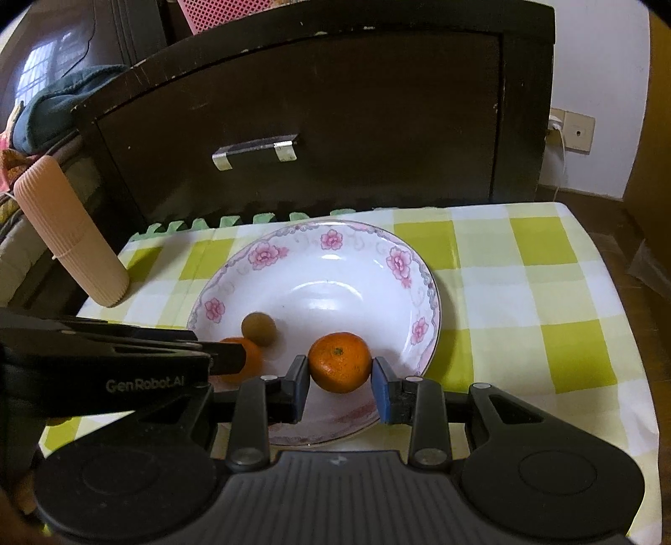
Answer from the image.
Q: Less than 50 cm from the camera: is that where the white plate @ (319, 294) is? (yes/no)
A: yes
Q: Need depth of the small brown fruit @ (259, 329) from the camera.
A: 22 cm
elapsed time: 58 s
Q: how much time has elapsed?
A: 58 s have elapsed.
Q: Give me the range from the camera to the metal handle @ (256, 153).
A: 27 cm
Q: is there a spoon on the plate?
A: No, there's no spoon on the plate.
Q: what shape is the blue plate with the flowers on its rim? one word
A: White
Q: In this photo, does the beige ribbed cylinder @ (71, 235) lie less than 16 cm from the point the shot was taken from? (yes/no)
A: no
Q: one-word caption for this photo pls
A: Gripping
